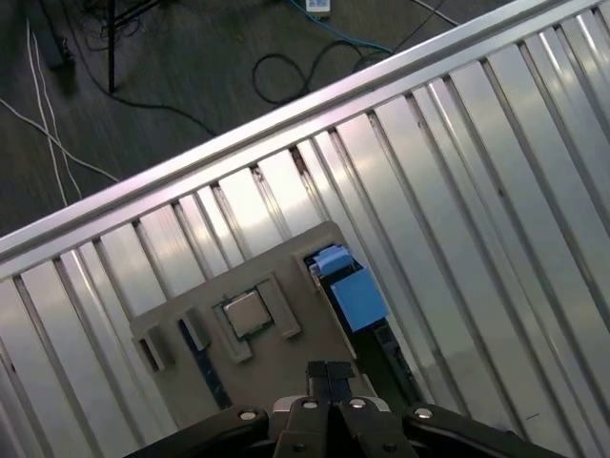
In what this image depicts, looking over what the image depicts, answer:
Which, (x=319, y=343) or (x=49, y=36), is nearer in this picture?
(x=319, y=343)

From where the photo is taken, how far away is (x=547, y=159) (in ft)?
1.168

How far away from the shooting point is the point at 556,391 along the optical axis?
0.349 meters

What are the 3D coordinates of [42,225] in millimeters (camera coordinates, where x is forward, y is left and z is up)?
(344, 239, 7)

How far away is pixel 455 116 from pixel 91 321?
0.389 metres

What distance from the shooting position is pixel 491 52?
1.173ft

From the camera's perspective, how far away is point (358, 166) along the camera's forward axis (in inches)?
13.90

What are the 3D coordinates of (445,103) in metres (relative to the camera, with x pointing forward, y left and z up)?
(0.356, -0.135, 0.123)

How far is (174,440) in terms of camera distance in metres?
0.096

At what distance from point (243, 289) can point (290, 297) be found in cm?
4.2

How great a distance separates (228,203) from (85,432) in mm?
246

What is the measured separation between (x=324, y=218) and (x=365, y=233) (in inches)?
1.60

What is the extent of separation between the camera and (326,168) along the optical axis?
35.4 centimetres

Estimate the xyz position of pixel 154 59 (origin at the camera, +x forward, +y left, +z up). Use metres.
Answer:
(1.193, 0.470, 0.552)

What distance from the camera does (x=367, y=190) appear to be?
35.3 centimetres

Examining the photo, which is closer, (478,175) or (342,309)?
(342,309)

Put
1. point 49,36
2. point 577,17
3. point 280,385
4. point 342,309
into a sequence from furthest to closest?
point 49,36
point 577,17
point 280,385
point 342,309

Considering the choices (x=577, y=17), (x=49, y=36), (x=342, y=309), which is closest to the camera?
(x=342, y=309)

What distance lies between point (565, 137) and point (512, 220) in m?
0.095

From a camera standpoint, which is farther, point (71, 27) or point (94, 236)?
point (71, 27)

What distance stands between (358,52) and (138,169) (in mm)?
793

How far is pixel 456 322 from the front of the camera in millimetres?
349

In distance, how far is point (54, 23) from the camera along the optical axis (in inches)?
46.57
